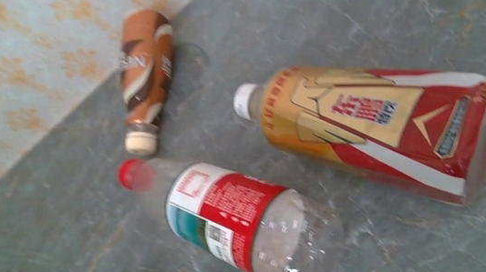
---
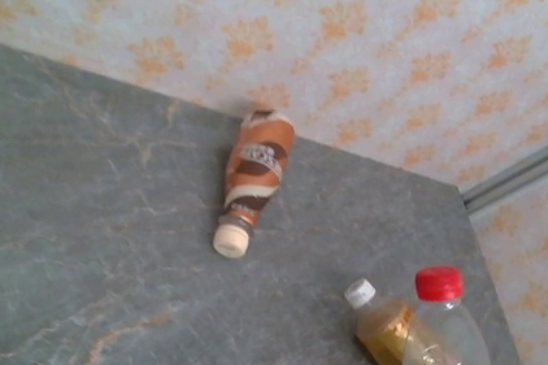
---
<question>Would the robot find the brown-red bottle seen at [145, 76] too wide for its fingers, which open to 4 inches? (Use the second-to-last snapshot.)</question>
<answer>No.</answer>
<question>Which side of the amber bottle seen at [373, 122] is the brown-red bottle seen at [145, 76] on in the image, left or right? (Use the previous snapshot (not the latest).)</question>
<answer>Left.</answer>
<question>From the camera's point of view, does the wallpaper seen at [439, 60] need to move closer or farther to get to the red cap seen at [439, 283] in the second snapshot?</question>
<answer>Closer.</answer>
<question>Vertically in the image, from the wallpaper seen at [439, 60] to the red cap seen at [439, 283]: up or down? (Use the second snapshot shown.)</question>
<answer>Down.</answer>
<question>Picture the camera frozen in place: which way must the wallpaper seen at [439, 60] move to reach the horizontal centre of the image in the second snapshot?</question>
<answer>Left.</answer>
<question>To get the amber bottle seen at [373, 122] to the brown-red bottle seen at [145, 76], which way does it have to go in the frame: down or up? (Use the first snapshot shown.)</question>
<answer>Up.</answer>
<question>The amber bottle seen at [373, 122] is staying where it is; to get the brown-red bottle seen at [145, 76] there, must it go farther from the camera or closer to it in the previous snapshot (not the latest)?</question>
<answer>Closer.</answer>
